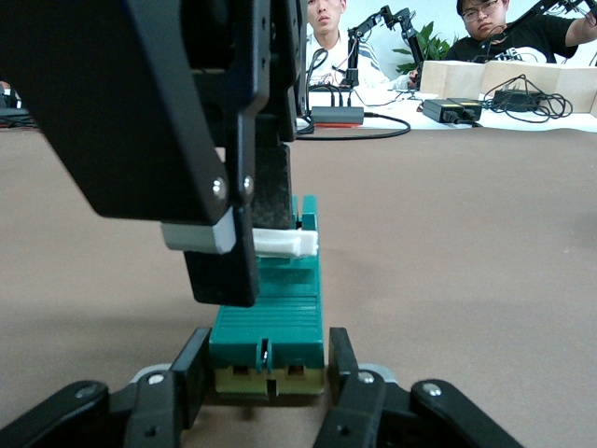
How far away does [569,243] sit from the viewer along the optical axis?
254 mm

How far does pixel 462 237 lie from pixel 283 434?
195 millimetres

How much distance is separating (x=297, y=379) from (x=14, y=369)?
12.6 centimetres

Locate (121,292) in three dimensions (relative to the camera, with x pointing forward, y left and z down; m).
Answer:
(0.207, 0.103, 0.037)

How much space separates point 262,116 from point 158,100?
0.08m

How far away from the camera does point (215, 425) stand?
0.13 metres

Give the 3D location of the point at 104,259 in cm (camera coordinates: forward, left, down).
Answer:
(23.9, 13.1, 2.1)

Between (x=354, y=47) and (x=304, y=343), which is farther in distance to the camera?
(x=354, y=47)

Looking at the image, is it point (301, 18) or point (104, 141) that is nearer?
point (104, 141)

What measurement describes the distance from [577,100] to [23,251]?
97.6cm

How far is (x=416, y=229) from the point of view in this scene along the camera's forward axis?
0.906 feet

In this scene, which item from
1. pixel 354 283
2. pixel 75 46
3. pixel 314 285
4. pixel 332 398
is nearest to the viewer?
pixel 75 46

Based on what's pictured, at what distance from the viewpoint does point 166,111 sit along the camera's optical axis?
73 millimetres

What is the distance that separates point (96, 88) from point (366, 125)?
1.965ft

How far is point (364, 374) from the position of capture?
117mm

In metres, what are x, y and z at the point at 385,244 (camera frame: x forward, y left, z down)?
(0.255, -0.060, 0.011)

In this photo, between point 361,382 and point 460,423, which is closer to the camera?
point 460,423

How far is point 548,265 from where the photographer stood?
0.751 ft

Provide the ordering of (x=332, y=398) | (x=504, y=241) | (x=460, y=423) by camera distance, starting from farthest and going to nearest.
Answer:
(x=504, y=241), (x=332, y=398), (x=460, y=423)

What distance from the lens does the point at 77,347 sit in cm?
16.8

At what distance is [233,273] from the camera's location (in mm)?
121

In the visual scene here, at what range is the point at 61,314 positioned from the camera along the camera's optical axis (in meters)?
0.19
